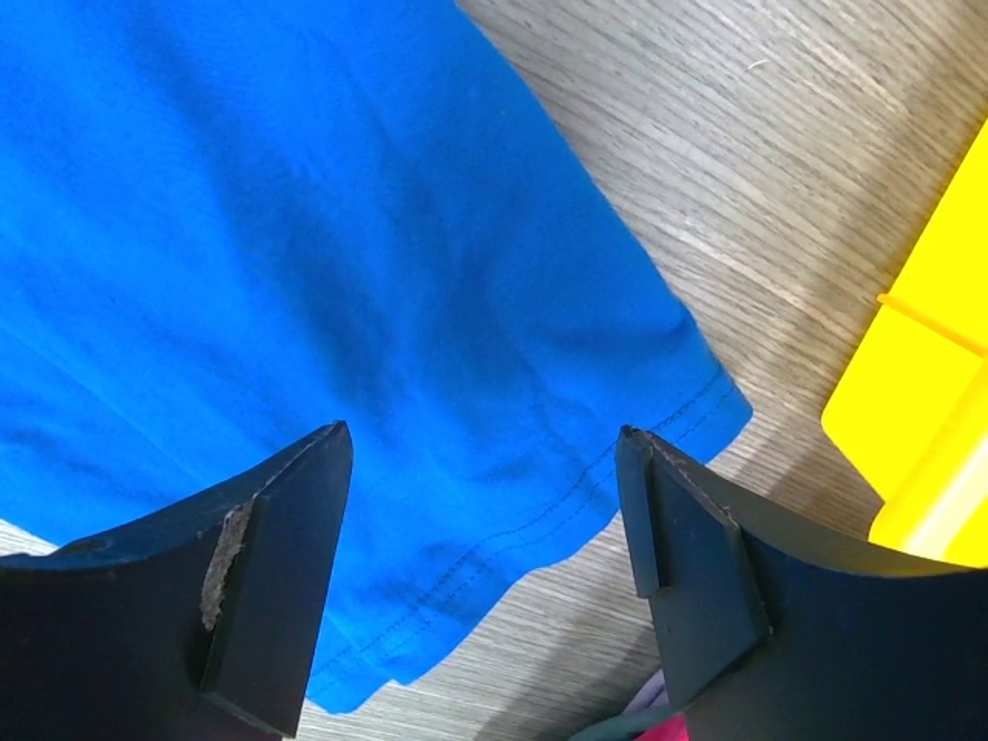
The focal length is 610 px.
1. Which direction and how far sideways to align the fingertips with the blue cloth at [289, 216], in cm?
Something like 4.9 centimetres to the left.
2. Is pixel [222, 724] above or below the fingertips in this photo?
In the photo, pixel [222, 724] is below the fingertips.
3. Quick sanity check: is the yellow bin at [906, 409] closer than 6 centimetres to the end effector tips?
Nope
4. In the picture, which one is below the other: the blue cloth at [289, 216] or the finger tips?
The finger tips appear below the blue cloth at [289, 216] in the picture.
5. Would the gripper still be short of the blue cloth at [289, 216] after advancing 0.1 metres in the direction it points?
Nope
